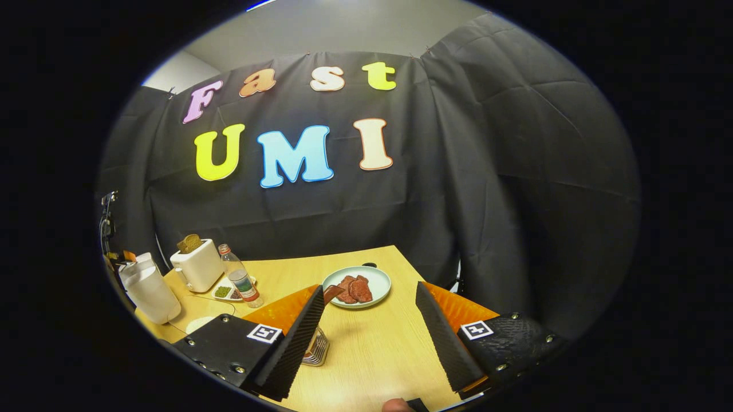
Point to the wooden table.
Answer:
[378,355]

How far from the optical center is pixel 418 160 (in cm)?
87.4

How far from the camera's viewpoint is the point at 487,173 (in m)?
0.619

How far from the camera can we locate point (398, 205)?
36.03 inches

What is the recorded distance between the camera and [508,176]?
0.540m

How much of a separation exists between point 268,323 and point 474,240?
0.778 meters

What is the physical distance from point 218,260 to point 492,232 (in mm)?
1136

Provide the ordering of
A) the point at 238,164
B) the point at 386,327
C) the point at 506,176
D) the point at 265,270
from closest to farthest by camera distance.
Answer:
the point at 386,327, the point at 506,176, the point at 265,270, the point at 238,164

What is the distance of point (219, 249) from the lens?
351mm

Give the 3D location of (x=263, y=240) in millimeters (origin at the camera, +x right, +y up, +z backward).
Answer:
(-527, -181, -823)

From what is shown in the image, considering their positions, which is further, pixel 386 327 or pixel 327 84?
pixel 327 84

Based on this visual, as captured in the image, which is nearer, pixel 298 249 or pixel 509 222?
pixel 509 222

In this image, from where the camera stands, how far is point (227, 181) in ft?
2.430

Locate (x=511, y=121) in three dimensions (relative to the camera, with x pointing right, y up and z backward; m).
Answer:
(0.547, 0.382, -0.462)

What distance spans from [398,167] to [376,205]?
24.4cm

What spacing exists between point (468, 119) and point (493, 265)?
28.68 inches

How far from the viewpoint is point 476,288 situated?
2.101 feet

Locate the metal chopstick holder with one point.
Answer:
(316, 349)

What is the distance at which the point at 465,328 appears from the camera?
0.207ft

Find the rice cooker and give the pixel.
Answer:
(148,292)
